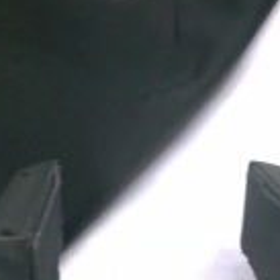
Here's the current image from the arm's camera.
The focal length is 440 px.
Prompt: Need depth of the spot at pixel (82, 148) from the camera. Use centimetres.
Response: 13.7 centimetres.

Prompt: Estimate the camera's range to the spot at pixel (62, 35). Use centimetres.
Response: 16.2 centimetres.

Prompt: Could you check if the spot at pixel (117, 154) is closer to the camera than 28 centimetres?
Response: Yes.

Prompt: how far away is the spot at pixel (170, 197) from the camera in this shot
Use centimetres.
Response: 13.7 centimetres.

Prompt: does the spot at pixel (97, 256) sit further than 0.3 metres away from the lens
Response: No.

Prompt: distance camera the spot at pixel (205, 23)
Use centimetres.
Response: 16.5 centimetres.

